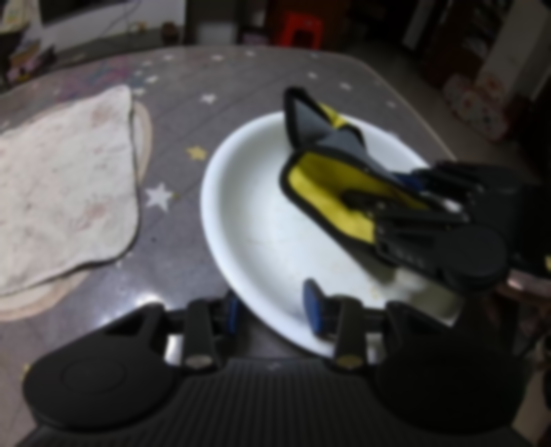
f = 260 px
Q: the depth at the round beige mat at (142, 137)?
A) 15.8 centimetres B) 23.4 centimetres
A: B
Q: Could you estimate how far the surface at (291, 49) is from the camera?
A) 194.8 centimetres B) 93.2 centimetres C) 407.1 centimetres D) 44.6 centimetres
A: D
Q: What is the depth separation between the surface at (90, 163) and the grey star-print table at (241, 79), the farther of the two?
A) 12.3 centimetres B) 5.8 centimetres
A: A
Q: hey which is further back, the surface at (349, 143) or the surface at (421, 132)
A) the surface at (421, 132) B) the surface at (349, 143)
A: A
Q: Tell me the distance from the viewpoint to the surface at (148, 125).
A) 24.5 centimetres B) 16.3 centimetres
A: A
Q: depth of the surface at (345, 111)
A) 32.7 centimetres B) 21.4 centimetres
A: A
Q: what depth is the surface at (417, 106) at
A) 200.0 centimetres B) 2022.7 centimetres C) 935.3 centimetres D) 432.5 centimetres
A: A
